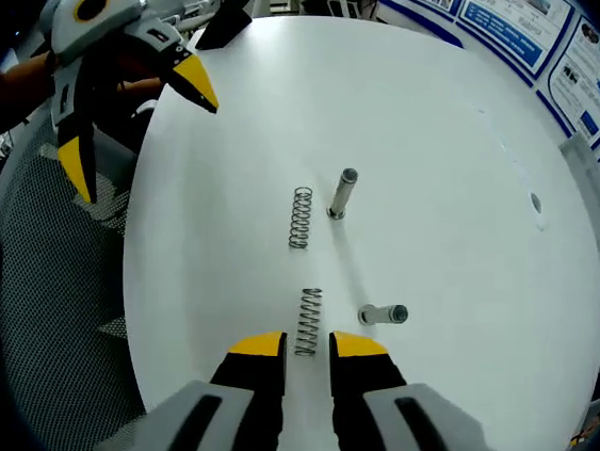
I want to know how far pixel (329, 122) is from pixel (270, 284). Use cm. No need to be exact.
Around 19 centimeters.
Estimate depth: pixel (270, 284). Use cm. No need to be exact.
Around 17 centimeters.
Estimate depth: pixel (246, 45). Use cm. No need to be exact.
Around 34 centimeters.
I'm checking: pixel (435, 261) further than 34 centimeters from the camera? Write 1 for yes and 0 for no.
0
